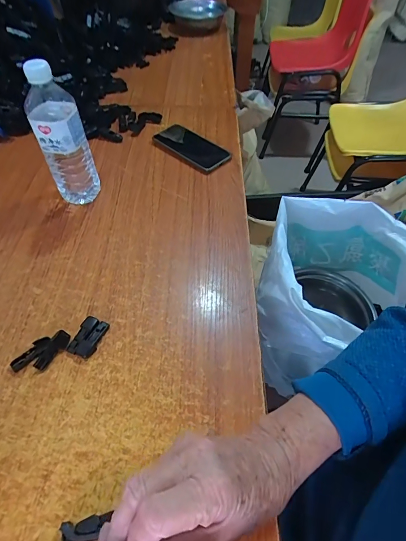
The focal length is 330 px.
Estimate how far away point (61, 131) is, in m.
0.485
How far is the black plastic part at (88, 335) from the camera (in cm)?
42.1
